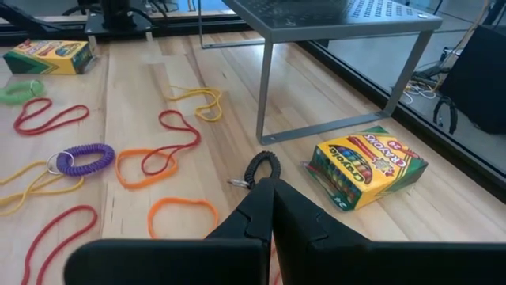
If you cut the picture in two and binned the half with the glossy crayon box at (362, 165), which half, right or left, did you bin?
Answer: right
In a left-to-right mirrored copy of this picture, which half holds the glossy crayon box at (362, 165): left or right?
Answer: left
